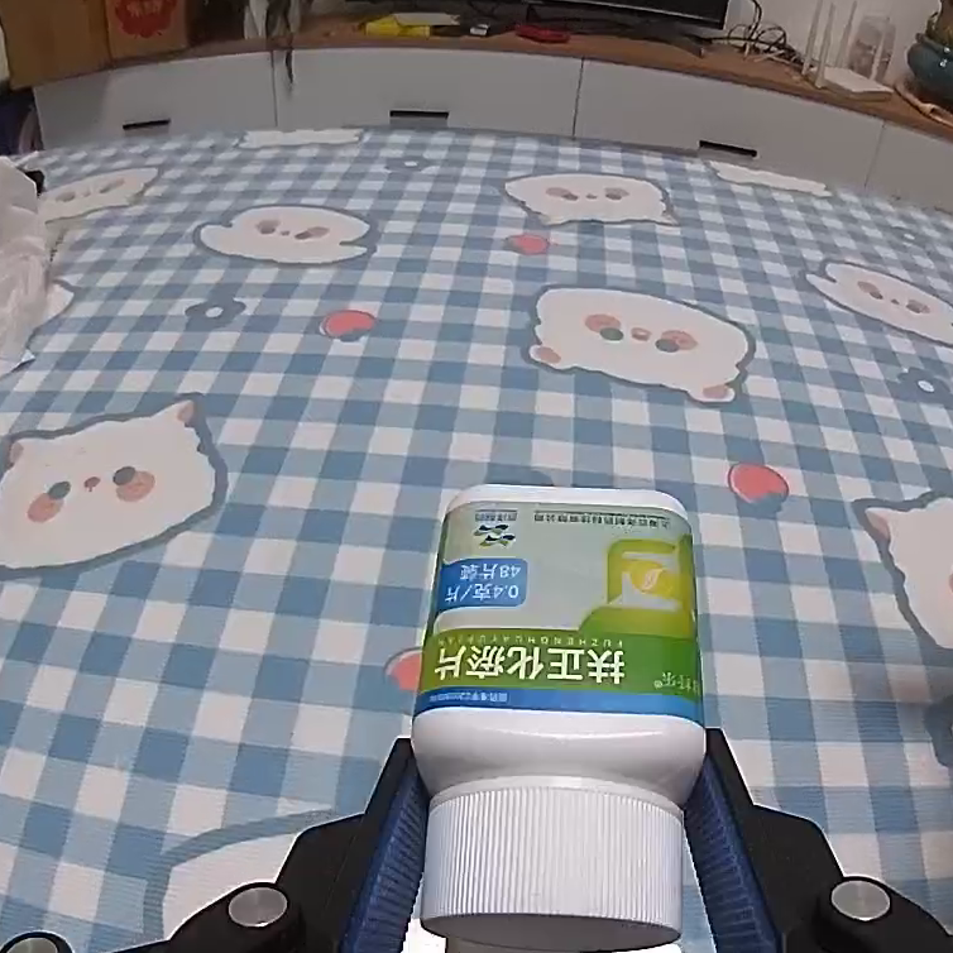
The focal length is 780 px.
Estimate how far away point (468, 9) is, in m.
1.201
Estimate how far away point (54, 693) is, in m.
0.199
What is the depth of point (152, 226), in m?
0.383
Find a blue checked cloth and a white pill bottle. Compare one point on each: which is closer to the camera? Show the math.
Blue checked cloth: pixel (129, 654), depth: about 21.1 cm
White pill bottle: pixel (558, 694), depth: about 10.0 cm
Depths: 10.0 < 21.1
Closer to the camera: white pill bottle
